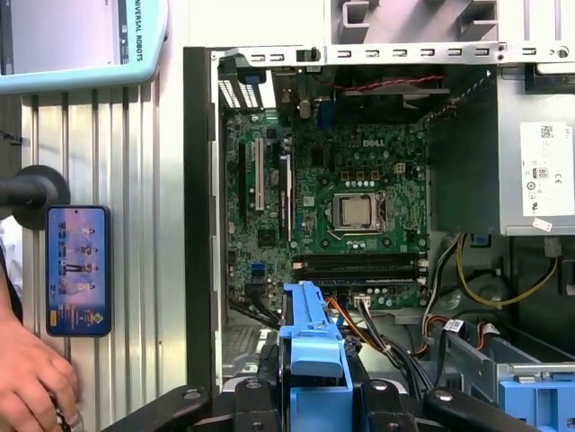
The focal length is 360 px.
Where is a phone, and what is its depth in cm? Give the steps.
Location: (78, 272)
Endpoints: (79, 206), (79, 336)
Apparent size = 336 - 206 = 130 px
Physical size ≈ 16.3 cm
Depth = focal length × physical size / apparent size = 360 × 16.3 / 130 = 45.1 cm
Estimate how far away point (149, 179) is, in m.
0.46
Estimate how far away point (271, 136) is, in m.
0.43
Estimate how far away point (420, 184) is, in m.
0.43
